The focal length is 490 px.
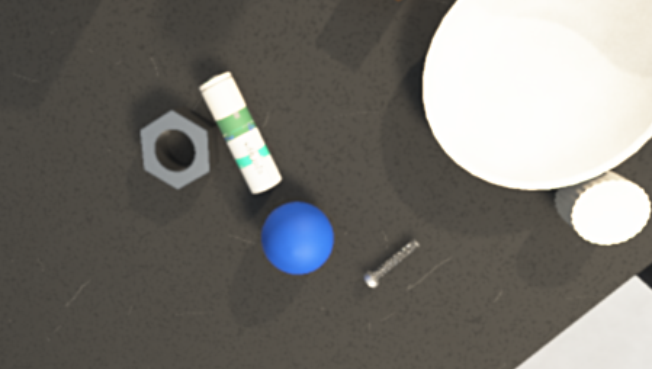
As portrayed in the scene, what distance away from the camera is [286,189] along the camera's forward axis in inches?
11.29

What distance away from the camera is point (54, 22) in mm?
267

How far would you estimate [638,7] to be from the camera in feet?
0.788

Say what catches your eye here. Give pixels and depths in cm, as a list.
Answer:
- battery (240, 132): 26.1 cm
- nut (163, 156): 27.4 cm
- cap (603, 208): 25.5 cm
- ball (296, 237): 25.4 cm
- bolt (389, 265): 28.9 cm
- bowl (556, 66): 25.7 cm

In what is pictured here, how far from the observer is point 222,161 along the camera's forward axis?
0.933 ft

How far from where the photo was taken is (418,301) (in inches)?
11.86

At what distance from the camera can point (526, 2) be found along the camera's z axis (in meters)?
0.248

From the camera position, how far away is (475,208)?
0.929 ft
